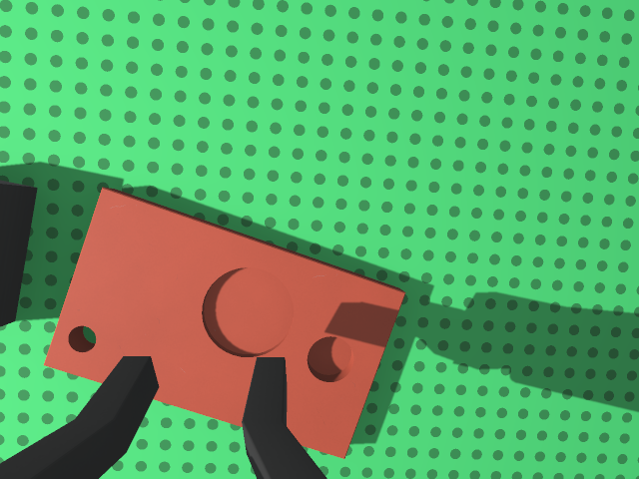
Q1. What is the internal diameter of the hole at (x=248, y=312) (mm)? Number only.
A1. 42

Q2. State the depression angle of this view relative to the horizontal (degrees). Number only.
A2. 85

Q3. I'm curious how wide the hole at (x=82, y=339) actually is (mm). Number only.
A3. 12

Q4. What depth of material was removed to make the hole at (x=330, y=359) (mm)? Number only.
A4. 8

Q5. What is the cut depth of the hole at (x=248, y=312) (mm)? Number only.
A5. 4

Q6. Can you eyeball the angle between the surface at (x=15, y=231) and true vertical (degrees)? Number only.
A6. 0

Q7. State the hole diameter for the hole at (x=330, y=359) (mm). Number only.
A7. 22

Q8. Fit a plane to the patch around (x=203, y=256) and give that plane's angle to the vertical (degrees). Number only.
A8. 90

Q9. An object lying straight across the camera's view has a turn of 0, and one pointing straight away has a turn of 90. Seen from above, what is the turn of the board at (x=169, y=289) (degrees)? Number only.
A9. 20

